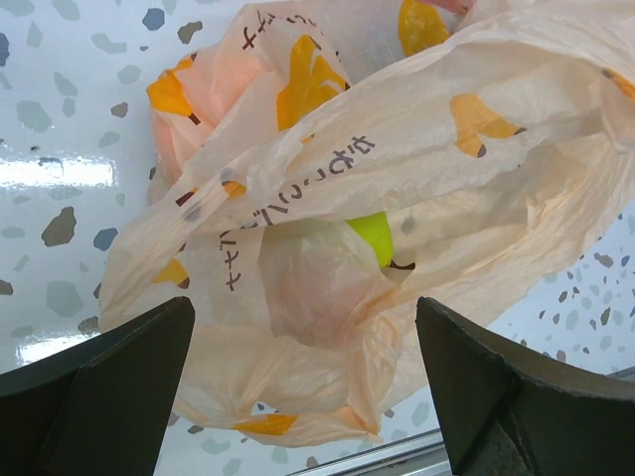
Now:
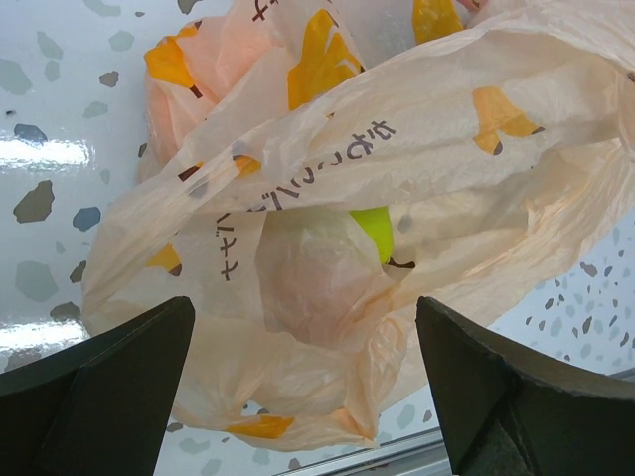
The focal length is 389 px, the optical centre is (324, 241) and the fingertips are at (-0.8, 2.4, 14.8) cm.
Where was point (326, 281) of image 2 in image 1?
[326, 287]
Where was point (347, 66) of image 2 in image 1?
[330, 86]
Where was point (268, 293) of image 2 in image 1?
[275, 300]
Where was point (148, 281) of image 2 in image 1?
[158, 295]
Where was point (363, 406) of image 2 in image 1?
[364, 403]
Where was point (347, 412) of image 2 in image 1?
[351, 409]
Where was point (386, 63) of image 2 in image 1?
[361, 83]
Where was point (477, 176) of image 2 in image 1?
[463, 179]
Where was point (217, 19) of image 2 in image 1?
[210, 50]
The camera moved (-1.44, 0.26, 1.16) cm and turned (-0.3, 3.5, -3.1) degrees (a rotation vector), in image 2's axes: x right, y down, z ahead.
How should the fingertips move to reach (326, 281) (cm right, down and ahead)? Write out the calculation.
In image 1: (326, 287)
Lens distortion: small
Without the rotation = (326, 287) rotated by (0.3, -3.5, 3.1) degrees = (300, 284)
Parallax in x = 300 - 326 = -26 px
Pixels from centre = 300 - 324 = -24 px
Depth = (focal length * move right - pixels from centre * move ahead) / parallax = (389 * (-1.44) - (-24) * 1.16) / (-26) = (-560.16 - (-27.84)) / (-26) = -532.32 / (-26) = 20.5 cm
Right of the camera = (x - centre x) * depth / focal length = (326 - 324) * 20.5 / 389 = 0.1 cm
Down from the camera = (y - centre y) * depth / focal length = (281 - 241) * 20.5 / 389 = 2.1 cm
From the fingertips = (right, down, depth) - fingertips = (0.1, 2.1, 20.5) - (-0.8, 2.4, 14.8) = (0.9, -0.3, 5.7) cm
Would the fingertips close on that exact spot? no
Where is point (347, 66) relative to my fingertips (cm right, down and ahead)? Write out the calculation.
In image 1: (330, 86)
Lens distortion: small
Without the rotation = (330, 86) rotated by (0.3, -3.5, 3.1) degrees = (315, 84)
Parallax in x = 315 - 347 = -32 px
Pixels from centre = 315 - 324 = -9 px
Depth = (focal length * move right - pixels from centre * move ahead) / parallax = (389 * (-1.44) - (-9) * 1.16) / (-32) = (-560.16 - (-10.44)) / (-32) = -549.72 / (-32) = 17.2 cm
Right of the camera = (x - centre x) * depth / focal length = (347 - 324) * 17.2 / 389 = 1.0 cm
Down from the camera = (y - centre y) * depth / focal length = (66 - 241) * 17.2 / 389 = -7.7 cm
From the fingertips = (right, down, depth) - fingertips = (1.0, -7.7, 17.2) - (-0.8, 2.4, 14.8) = (1.8, -10.1, 2.4) cm
Would the fingertips close on that exact spot? no
